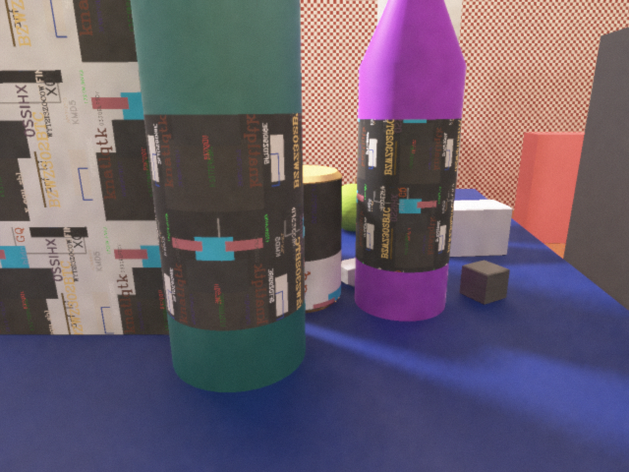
Estimate the true distance between the block at column 480, row 228 and the cube at column 484, row 281. I need it in m. Number only. Answer: 0.125
Which is nearer to us in this shot, the spot at column 115, row 115 or the cube at column 484, row 281? Answer: spot at column 115, row 115
How far away from the viewer does the spot at column 546, row 269 sit? I need it in m. Number only. Answer: 0.430
